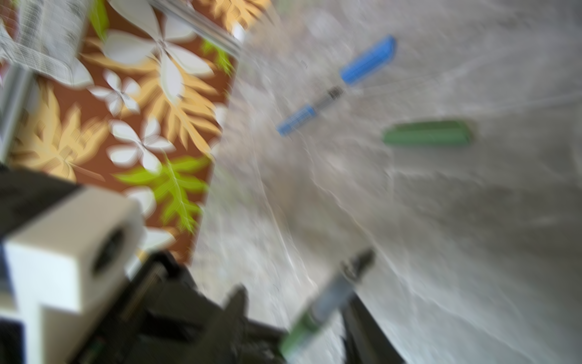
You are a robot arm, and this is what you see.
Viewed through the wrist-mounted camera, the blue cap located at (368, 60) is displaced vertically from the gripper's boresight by 9.8 cm up.
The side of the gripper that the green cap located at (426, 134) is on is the right.
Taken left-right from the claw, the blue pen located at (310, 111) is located 2.5 cm right.
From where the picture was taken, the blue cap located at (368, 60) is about 20.8 cm away.
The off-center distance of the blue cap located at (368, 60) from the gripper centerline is 7.8 cm right.
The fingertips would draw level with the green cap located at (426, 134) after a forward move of 8.7 cm.
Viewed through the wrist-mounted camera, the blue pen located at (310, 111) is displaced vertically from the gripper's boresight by 4.5 cm up.
